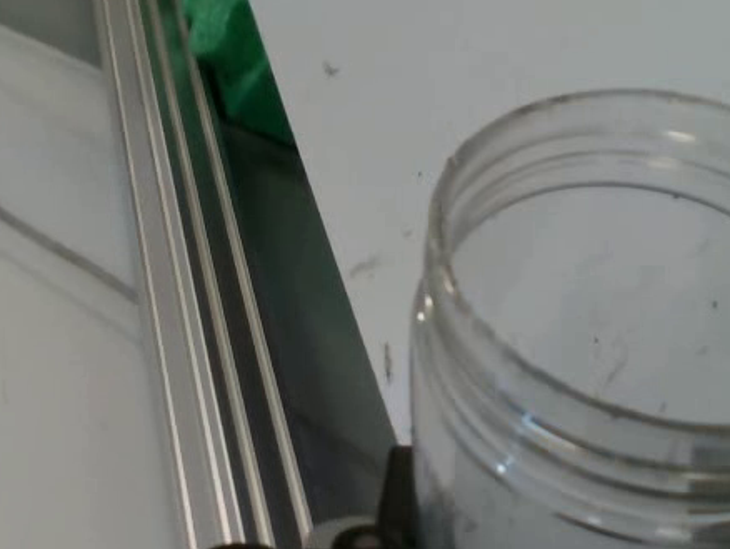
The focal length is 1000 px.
**Question:** Report the depth value at the spot at pixel (119, 151).
**Answer:** Approx. 0.802 m

**Question:** Of the spot at pixel (249, 269) and the spot at pixel (102, 50), is the latter farther from the camera? True or false?
**Answer:** True

**Question:** How far does the camera sit from the spot at pixel (387, 57)?
**Answer:** Approx. 0.514 m

**Question:** What's the depth to the spot at pixel (264, 90)?
**Answer:** Approx. 0.829 m

**Question:** Give me the depth of the spot at pixel (47, 152).
**Answer:** Approx. 0.767 m

